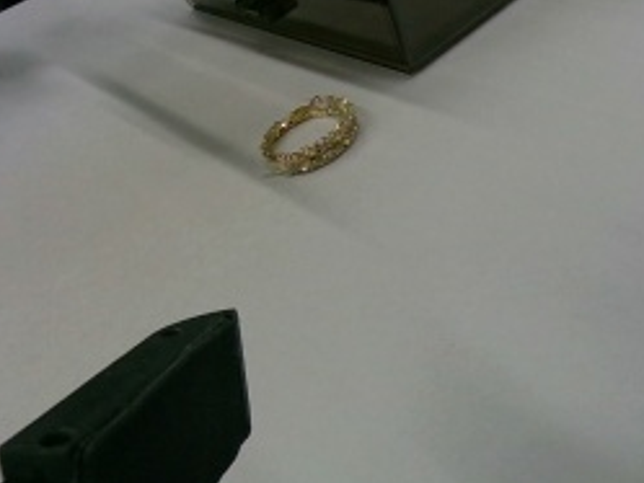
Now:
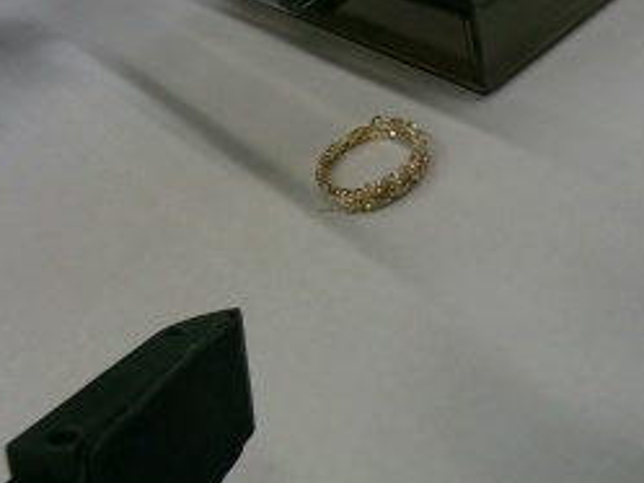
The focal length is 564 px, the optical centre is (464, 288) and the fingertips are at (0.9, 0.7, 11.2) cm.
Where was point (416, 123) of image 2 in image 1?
[347, 98]
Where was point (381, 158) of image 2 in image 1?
[318, 130]
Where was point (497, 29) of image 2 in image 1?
[417, 16]
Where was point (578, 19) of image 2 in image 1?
[492, 8]
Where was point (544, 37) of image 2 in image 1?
[462, 23]
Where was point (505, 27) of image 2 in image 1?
[425, 14]
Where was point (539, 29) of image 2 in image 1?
[456, 16]
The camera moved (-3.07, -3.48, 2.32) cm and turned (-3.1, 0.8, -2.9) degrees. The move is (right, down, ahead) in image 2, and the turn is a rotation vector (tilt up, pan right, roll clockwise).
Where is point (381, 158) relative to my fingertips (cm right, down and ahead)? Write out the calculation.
Same point in image 1: (318, 130)
Lens distortion: small
Without the rotation = (318, 130) rotated by (3.1, -0.8, 2.9) degrees = (316, 88)
Parallax in y = 88 − 158 = -70 px
Pixels from centre = 88 − 288 = -200 px
Depth = (focal length × move down − pixels from centre × move ahead) ÷ parallax = (564 × (-3.48) − (-200) × 2.32) ÷ (-70) = (-1962.72 − (-464)) ÷ (-70) = -1498.72 ÷ (-70) = 21.4 cm
Right of the camera = (x − centre x) × depth ÷ focal length = (381 − 464) × 21.4 ÷ 564 = -3.1 cm
Down from the camera = (y − centre y) × depth ÷ focal length = (158 − 288) × 21.4 ÷ 564 = -4.9 cm
From the fingertips = (right, down, depth) − fingertips = (-3.1, -4.9, 21.4) − (0.9, 0.7, 11.2) = (-4.0, -5.6, 10.2) cm
Between the fingers? no
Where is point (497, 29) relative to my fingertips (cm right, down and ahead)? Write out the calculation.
Same point in image 1: (417, 16)
Lens distortion: small
Without the rotation = (417, 16) rotated by (3.1, -0.8, 2.9) degrees = (423, -25)
Parallax in x = 423 − 497 = -74 px
Pixels from centre = 423 − 464 = -41 px
Depth = (focal length × move right − pixels from centre × move ahead) ÷ parallax = (564 × (-3.07) − (-41) × 2.32) ÷ (-74) = (-1731.48 − (-95.12)) ÷ (-74) = -1636.36 ÷ (-74) = 22.1 cm
Right of the camera = (x − centre x) × depth ÷ focal length = (497 − 464) × 22.1 ÷ 564 = 1.3 cm
Down from the camera = (y − centre y) × depth ÷ focal length = (29 − 288) × 22.1 ÷ 564 = -10.1 cm
From the fingertips = (right, down, depth) − fingertips = (1.3, -10.1, 22.1) − (0.9, 0.7, 11.2) = (0.4, -10.8, 10.9) cm
Between the fingers? no
